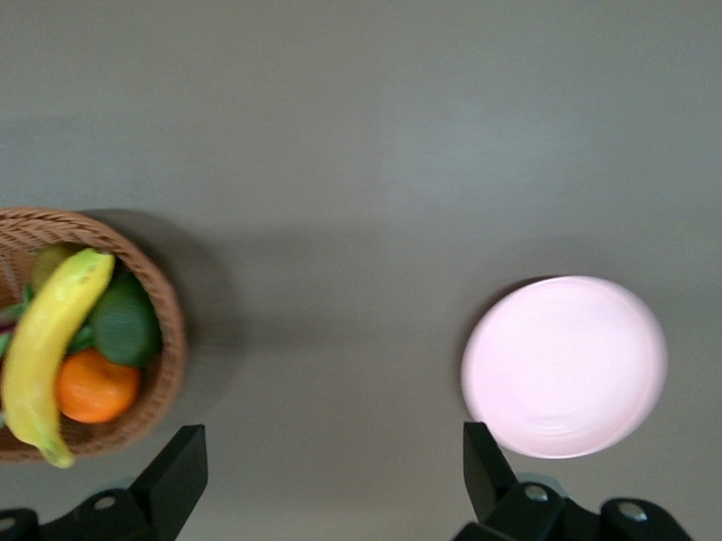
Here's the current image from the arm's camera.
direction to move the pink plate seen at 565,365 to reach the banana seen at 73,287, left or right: left
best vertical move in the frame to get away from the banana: down
